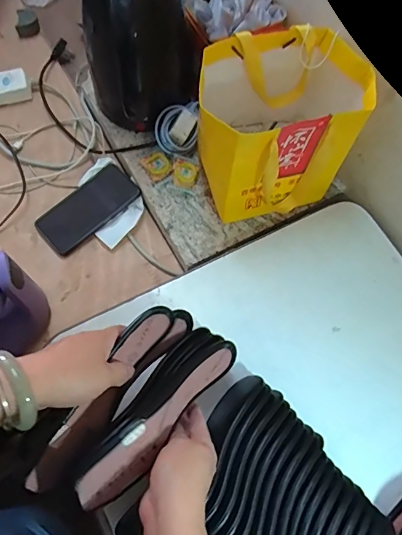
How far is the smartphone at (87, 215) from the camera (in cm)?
66.9
